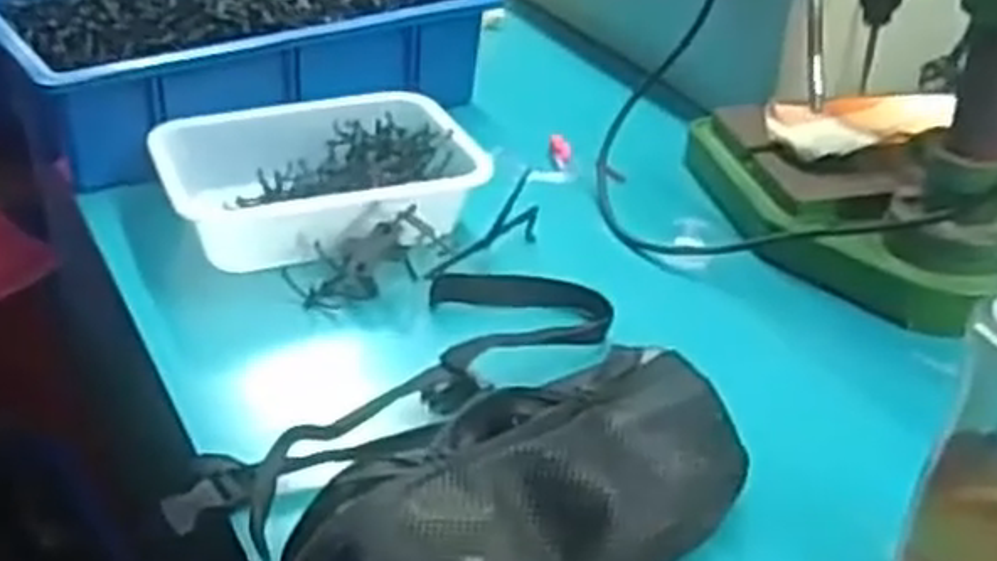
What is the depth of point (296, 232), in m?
0.90
